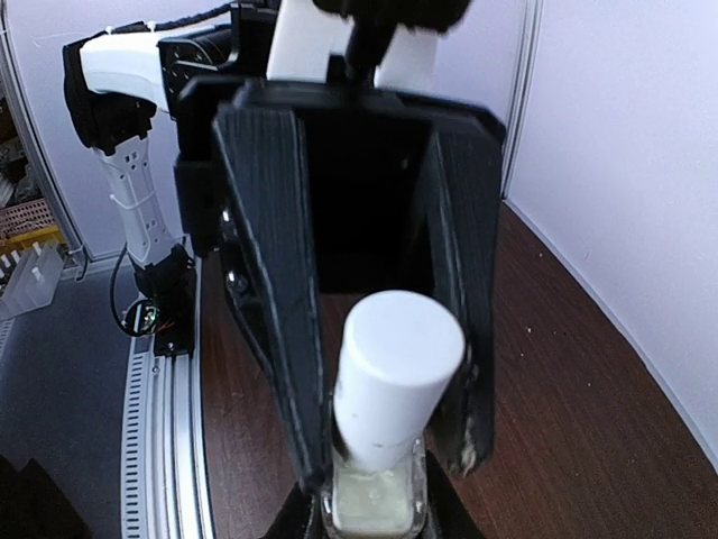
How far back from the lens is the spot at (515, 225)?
Its depth is about 0.811 m.

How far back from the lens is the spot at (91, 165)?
Its depth is about 0.591 m.

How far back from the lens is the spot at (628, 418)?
Its depth is about 0.454 m.

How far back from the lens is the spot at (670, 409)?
Its depth is about 0.453 m.

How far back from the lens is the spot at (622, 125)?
Its depth is about 0.524 m.

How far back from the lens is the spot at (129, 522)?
Its depth is about 0.341 m.

